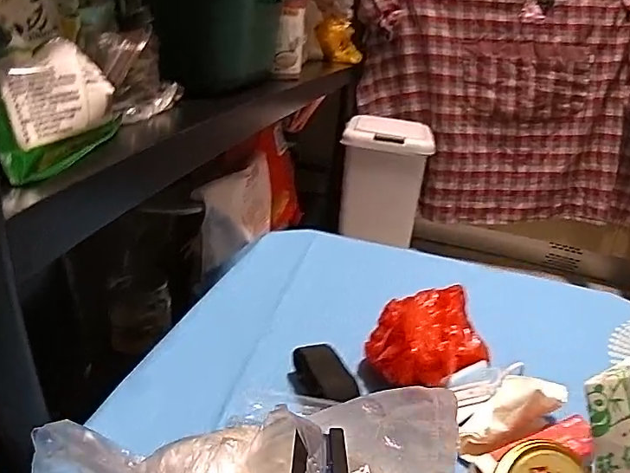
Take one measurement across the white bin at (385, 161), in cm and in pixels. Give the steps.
Actual span ≈ 16.5 cm
Edge pixels: (344, 172), (419, 186)
Span in the image = √((419 - 344)² + (186 - 172)²) = 76 px
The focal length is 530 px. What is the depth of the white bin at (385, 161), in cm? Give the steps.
Distance from the camera = focal length × actual span / span in the image = 530 × 16.5 / 76 = 115.1 cm
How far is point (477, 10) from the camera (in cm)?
106.0
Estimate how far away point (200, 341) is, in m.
0.429
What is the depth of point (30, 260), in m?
0.264
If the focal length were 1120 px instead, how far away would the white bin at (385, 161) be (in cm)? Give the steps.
Distance from the camera = focal length × actual span / span in the image = 1120 × 16.5 / 76 = 243.2 cm
